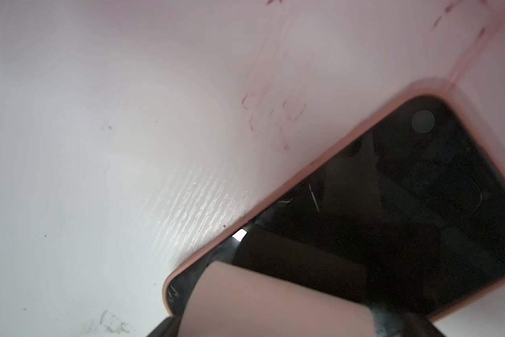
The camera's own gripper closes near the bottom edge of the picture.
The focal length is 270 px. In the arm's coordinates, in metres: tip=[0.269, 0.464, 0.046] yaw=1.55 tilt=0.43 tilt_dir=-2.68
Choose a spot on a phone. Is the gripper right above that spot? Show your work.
Phone: at (397, 227)
Going straight down, the gripper lands at: (291, 332)
Error right in the picture ≈ 0.038 m
Error up in the picture ≈ 0.032 m
Picture right, in the arm's axes = (cos(yaw), sin(yaw)) = (cos(1.55), sin(1.55)) = (0.021, 1.000)
Picture up, in the arm's axes = (-sin(yaw), cos(yaw)) = (-1.000, 0.021)
Move = error right × picture right + error up × picture up = 0.038 × (0.021, 1.000) + 0.032 × (-1.000, 0.021) = (-0.031, 0.039) m
New position = tip + move = (0.269, 0.464) + (-0.031, 0.039) = (0.238, 0.503) m
Distance to move = √((-0.031)² + 0.039²) = 0.050 m
Lined up (within 0.02 m)? 0.050 ≥ 0.02, so no
